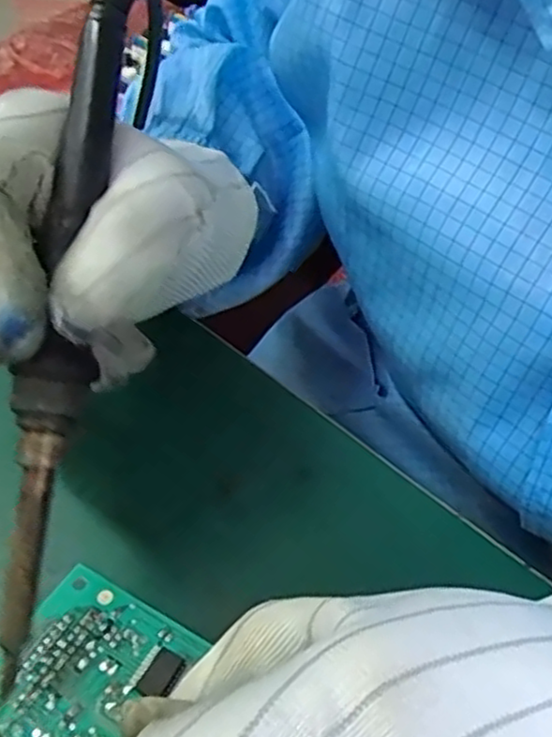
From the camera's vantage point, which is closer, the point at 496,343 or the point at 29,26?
the point at 496,343

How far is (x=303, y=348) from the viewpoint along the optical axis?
1.429 ft

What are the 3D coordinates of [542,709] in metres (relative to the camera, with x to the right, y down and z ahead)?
(0.046, 0.059, 0.127)

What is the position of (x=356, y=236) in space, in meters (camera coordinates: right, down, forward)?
(0.028, -0.045, 0.241)

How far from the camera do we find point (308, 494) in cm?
24.7

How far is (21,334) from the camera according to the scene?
0.169 meters

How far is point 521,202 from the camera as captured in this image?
0.655 feet

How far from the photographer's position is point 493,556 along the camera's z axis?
0.235 metres

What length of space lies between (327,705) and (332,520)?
0.123m

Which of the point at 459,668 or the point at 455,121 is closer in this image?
the point at 459,668

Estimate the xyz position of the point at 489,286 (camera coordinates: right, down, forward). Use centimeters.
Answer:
(6.1, -2.4, 20.3)

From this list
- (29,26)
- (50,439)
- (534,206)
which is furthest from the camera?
(29,26)

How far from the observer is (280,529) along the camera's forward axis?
0.795 feet

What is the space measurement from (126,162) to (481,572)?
0.551 feet

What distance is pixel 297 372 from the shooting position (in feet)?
1.417

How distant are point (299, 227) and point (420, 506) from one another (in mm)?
133

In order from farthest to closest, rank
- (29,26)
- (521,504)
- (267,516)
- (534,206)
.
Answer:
(29,26), (267,516), (521,504), (534,206)

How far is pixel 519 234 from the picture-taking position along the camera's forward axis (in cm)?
19.9

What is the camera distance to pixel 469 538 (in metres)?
0.239

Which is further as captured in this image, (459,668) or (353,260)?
(353,260)

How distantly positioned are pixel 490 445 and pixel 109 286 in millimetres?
127

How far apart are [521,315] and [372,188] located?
0.198ft

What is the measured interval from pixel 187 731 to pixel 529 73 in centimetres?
18.4
